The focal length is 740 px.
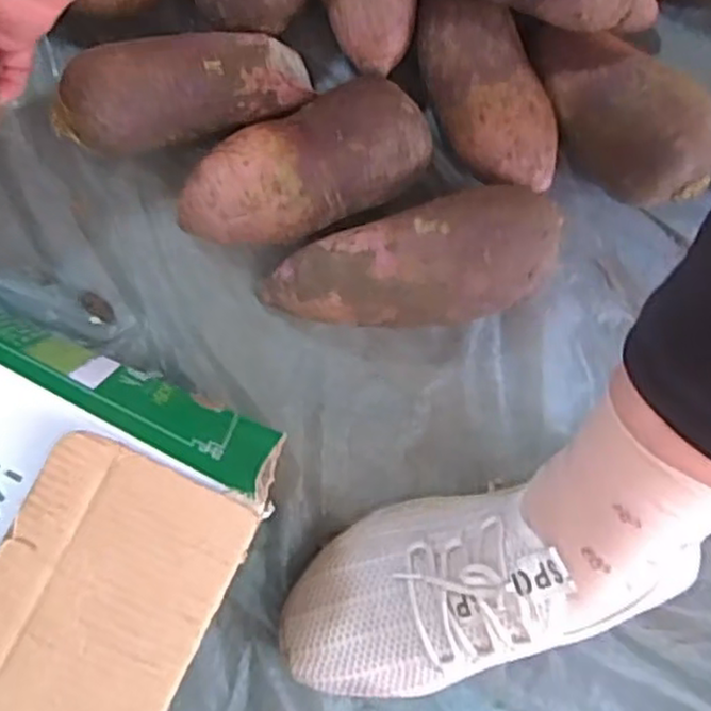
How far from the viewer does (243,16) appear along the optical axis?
0.42 metres

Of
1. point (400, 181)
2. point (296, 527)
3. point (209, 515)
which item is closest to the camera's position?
point (209, 515)

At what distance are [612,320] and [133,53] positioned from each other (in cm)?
34.2

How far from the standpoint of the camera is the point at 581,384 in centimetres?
49.5

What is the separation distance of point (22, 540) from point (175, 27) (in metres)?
0.34

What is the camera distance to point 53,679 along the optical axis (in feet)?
1.02

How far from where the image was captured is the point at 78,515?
1.016ft

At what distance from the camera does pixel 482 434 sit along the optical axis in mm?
494

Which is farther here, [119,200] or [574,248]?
[574,248]

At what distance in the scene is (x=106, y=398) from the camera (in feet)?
1.14

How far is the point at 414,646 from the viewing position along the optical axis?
425 millimetres

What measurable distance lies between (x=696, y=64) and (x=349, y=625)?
42.3 centimetres

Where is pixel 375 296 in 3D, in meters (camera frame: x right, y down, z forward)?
(0.010, -0.036, 0.430)

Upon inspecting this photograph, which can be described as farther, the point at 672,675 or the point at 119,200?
the point at 672,675

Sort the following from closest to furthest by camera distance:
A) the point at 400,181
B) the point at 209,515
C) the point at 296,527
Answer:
the point at 209,515 → the point at 400,181 → the point at 296,527

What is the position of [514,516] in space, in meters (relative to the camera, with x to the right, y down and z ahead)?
(0.079, 0.078, 0.416)

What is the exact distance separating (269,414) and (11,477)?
0.586 feet

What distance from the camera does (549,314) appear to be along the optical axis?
1.620ft

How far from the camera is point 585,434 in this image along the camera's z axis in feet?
1.23

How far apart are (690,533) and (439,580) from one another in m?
0.12

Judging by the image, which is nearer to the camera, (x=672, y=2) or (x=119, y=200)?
(x=119, y=200)

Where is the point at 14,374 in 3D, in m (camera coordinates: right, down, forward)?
(-0.153, 0.008, 0.324)

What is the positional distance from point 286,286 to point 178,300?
0.243 feet
